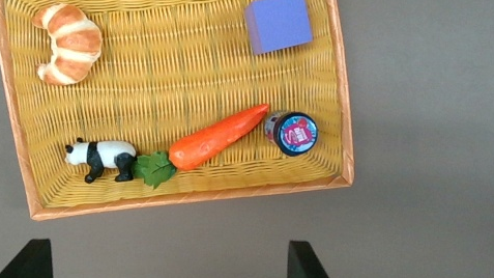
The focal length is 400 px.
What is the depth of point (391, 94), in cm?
54.1
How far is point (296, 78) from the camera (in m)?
0.53
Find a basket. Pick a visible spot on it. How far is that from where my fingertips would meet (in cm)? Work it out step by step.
Where the fingertips would meet: at (169, 264), depth ≈ 16.4 cm
Basket: at (176, 68), depth ≈ 52.7 cm
Ahead = object depth − fingertip depth = 52.7 − 16.4 = 36.3 cm
Right of the fingertips ≈ -1.4 cm
Down from the fingertips ≈ -11.9 cm
Straight-line distance = √(ahead² + right² + down²) = √(36.3² + (-1.4)² + (-11.9)²) = 38.2 cm
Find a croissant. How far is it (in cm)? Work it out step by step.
Position in the image: (75, 35)
Opposite edges: (64, 4), (72, 83)
Size in pixels = √((72 − 64)² + (83 − 4)²) = 79 px
Physical size ≈ 9.6 cm
Depth = focal length × physical size ÷ size in pixels = 400 × 9.6 ÷ 79 = 48.6 cm
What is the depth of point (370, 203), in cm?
55.2
